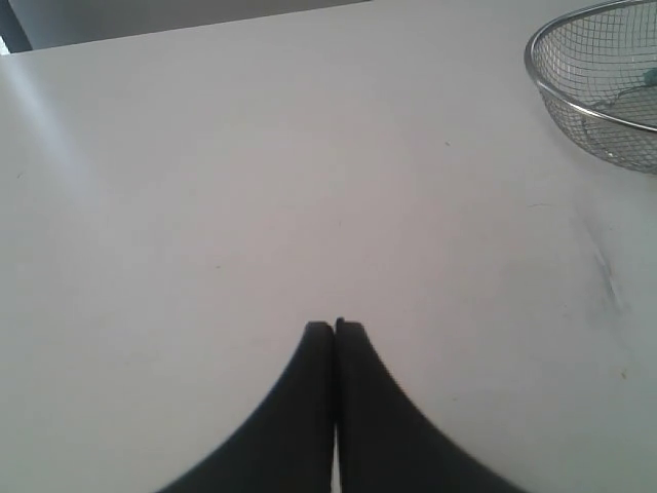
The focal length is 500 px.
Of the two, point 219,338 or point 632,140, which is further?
point 632,140

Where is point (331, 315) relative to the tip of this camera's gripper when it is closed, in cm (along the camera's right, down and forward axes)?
(0.1, 2.0, 16.2)

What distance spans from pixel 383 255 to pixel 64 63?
519 mm

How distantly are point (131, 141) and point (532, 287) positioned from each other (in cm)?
35.8

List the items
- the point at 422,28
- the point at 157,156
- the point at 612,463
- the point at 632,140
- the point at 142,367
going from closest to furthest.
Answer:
the point at 612,463 < the point at 142,367 < the point at 632,140 < the point at 157,156 < the point at 422,28

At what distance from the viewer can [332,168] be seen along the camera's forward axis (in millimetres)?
394

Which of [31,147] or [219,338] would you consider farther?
[31,147]

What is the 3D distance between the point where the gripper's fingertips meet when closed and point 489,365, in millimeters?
155

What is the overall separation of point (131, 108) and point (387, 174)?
28.6cm

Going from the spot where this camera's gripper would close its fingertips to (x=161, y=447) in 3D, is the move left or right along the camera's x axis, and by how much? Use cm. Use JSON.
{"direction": "left", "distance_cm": 7.8}

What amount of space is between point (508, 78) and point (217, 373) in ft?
1.22

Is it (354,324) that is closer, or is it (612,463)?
(612,463)

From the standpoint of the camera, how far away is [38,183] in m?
0.42

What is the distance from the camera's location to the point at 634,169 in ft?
1.13

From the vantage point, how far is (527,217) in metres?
0.33

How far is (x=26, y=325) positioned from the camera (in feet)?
0.99

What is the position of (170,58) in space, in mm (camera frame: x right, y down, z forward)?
(-184, -196, 601)

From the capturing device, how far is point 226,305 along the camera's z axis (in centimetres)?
29.6

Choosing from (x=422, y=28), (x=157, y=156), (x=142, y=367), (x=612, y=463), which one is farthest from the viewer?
(x=422, y=28)

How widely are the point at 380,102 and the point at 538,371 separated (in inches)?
11.55

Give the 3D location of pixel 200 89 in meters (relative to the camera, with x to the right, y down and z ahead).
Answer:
(-0.131, -0.139, 0.528)

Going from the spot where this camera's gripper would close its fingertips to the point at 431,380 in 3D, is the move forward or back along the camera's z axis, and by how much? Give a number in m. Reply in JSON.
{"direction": "forward", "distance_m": 0.126}

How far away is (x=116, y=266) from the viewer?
1.093 ft

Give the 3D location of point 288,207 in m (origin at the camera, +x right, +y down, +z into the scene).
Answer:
(-0.027, -0.011, 0.361)

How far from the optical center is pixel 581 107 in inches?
12.82

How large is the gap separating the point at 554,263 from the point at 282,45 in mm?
417

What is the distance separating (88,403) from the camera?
0.26 m
